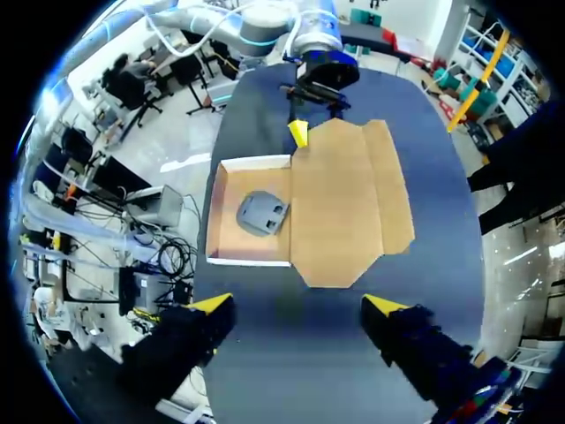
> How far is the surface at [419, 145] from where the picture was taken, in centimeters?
Estimated at 37.8 centimeters.
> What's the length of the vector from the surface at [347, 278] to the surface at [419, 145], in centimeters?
Roughly 42.3 centimeters.
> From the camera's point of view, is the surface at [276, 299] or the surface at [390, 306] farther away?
It's the surface at [276, 299].
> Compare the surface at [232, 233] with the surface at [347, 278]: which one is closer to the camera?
The surface at [347, 278], I think.
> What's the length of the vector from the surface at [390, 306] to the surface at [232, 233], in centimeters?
They're about 30.9 centimeters apart.
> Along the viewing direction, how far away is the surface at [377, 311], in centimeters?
Approximately 7.9 centimeters.
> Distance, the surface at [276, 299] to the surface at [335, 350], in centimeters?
Estimated: 14.6 centimeters.
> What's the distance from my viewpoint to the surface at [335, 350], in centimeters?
27.3 centimeters or so.
